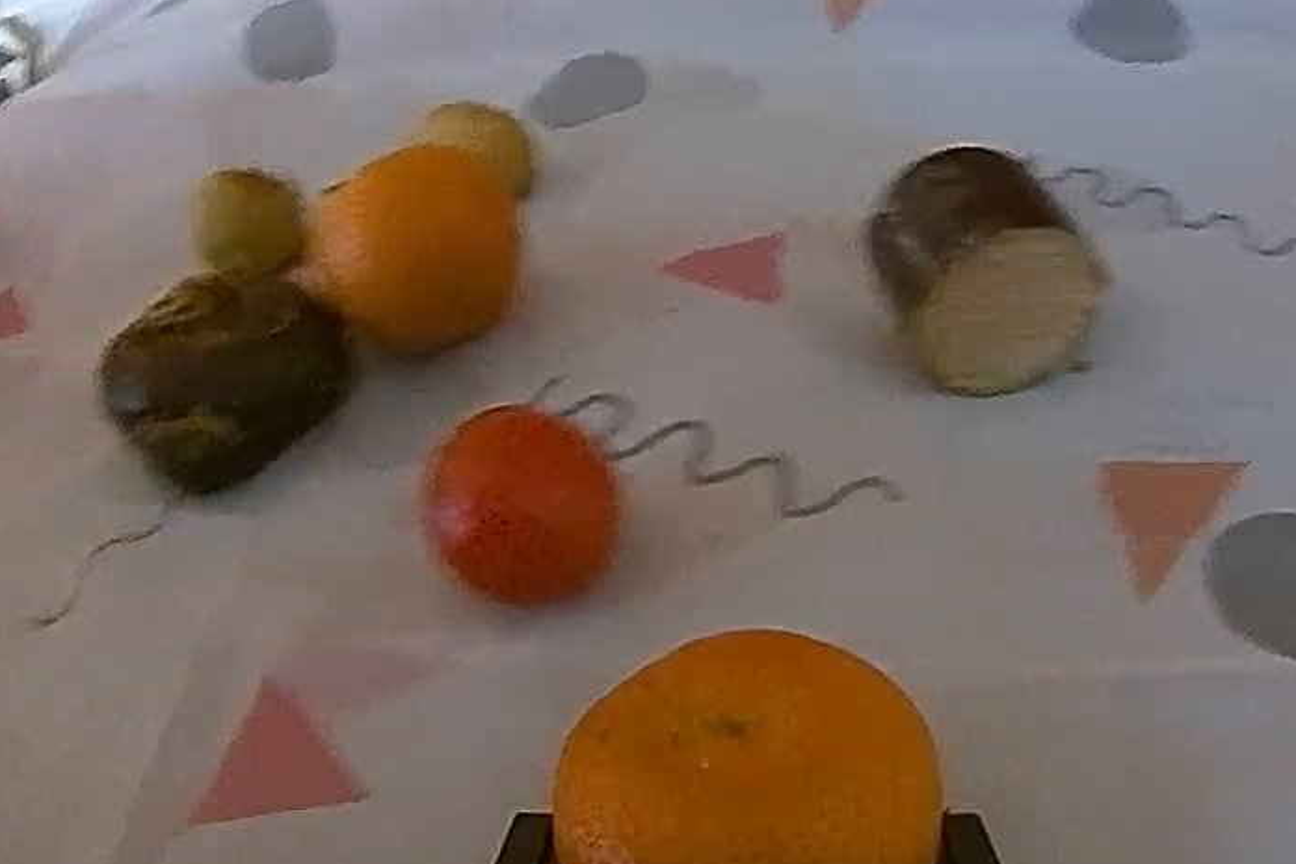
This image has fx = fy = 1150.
Q1. Is it untrue that the red fruit located at (521, 523) is not right of the orange located at (748, 824)?
A1. no

Q2. If columns are counted from the image's right edge, is the dark brown lumpy fruit located at (224, 381)'s column number minus the orange located at (748, 824)'s positive or negative?
A2. positive

Q3. Suppose the dark brown lumpy fruit located at (224, 381) and the red fruit located at (521, 523) swapped spots. In the image, which side of the red fruit located at (521, 523) would the dark brown lumpy fruit located at (224, 381) then be on: left or right?
A3. right

